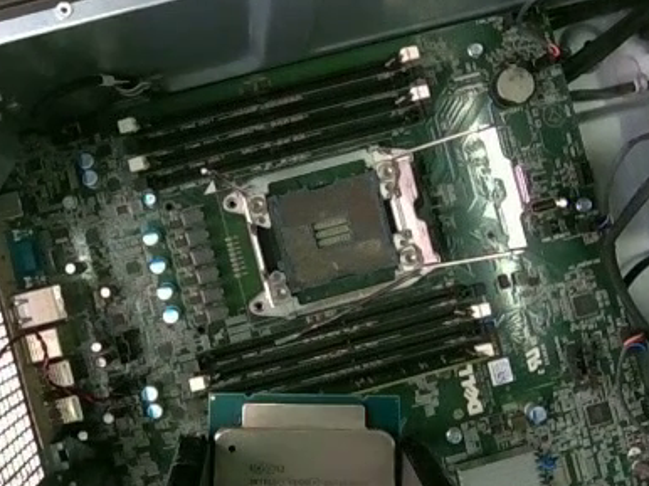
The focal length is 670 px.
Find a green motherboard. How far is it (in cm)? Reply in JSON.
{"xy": [362, 221], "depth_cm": 34.7}
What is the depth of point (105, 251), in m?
0.35
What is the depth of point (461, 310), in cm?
34.4
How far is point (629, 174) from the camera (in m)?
0.37
